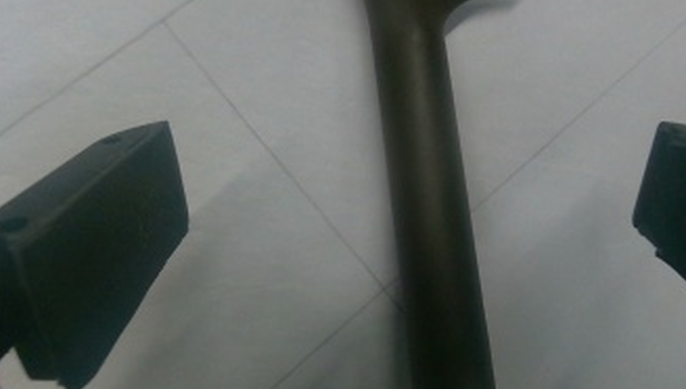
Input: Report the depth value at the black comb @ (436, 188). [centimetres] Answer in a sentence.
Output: The estimated depth of the black comb @ (436, 188) from the camera is 10.6 cm.
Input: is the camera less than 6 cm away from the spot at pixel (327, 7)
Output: no
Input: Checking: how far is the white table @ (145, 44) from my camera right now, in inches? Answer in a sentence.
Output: Relative to the camera, the white table @ (145, 44) sits at a depth of 4.9 in.
